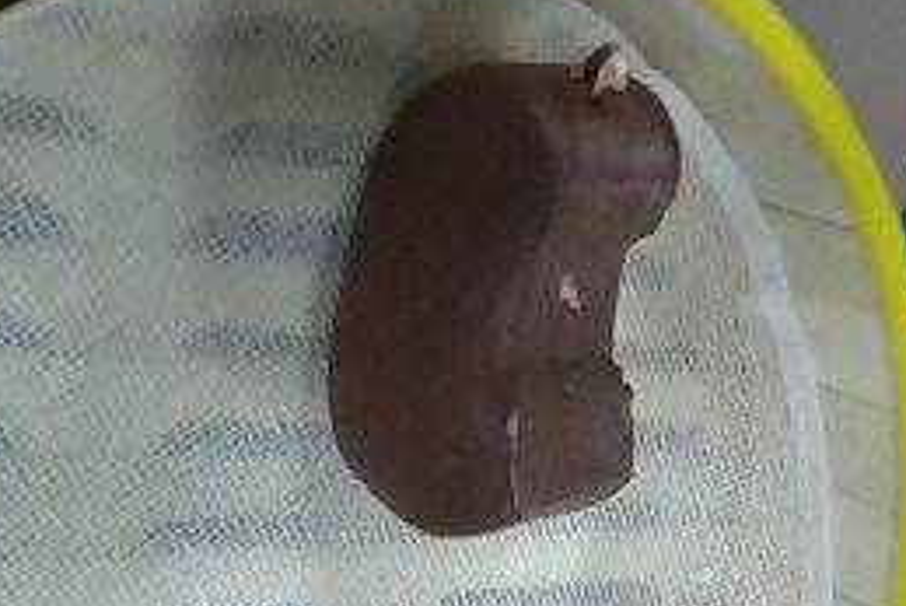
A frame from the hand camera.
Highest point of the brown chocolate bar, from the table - 0.12 meters
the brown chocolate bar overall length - 0.07 meters
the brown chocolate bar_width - 0.04 meters
